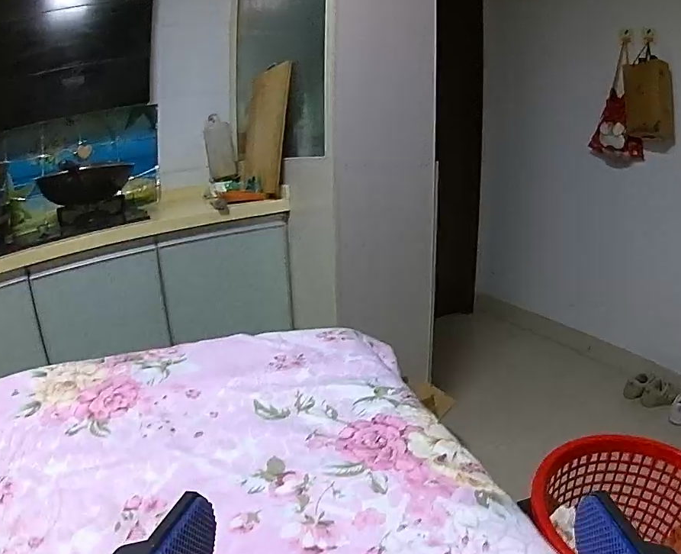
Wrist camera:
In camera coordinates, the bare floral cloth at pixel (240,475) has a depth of 0.34m.
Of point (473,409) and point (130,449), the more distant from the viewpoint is point (473,409).
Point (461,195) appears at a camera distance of 2.47m.
